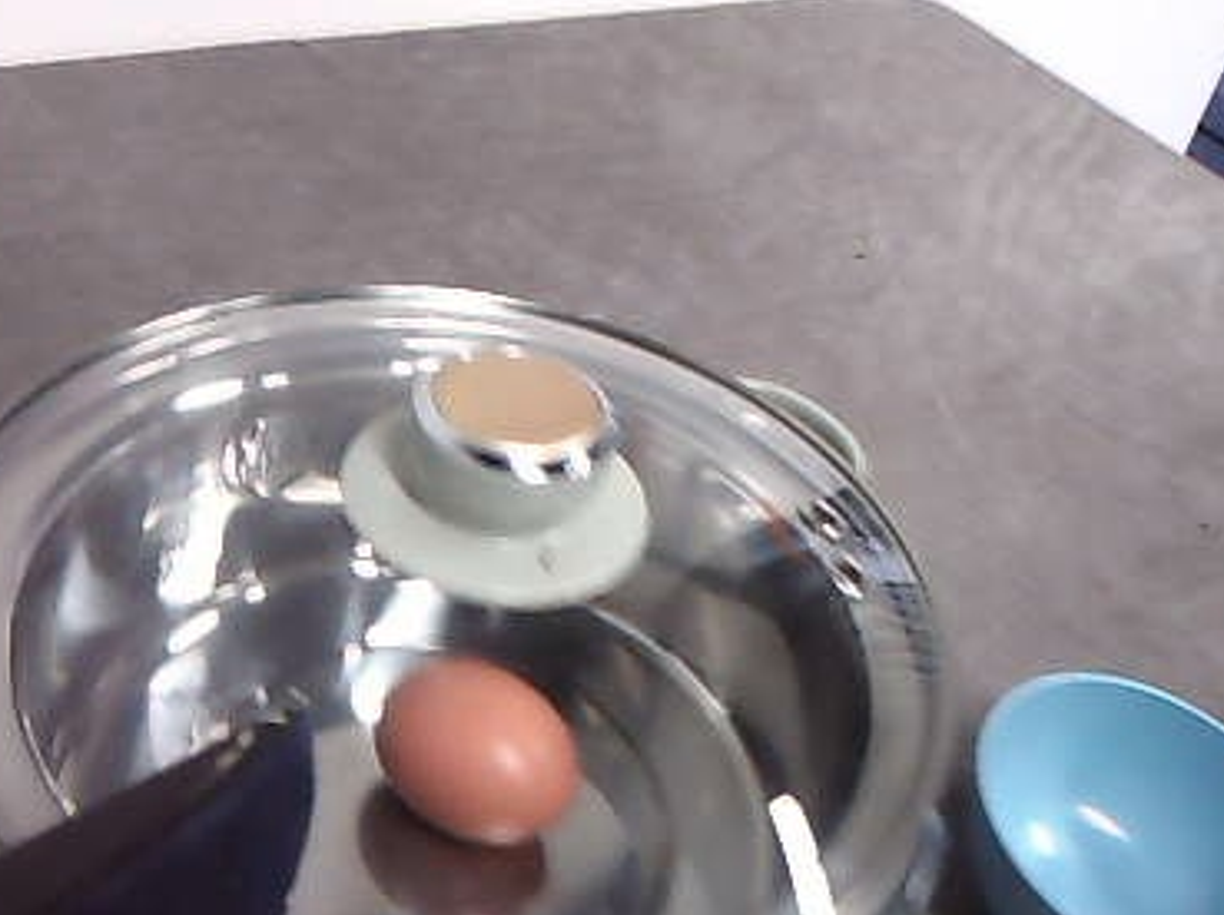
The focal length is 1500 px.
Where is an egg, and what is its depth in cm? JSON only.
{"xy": [476, 747], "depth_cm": 40.3}
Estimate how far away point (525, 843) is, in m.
0.43
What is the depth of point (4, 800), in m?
0.29
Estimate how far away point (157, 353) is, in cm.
40.2
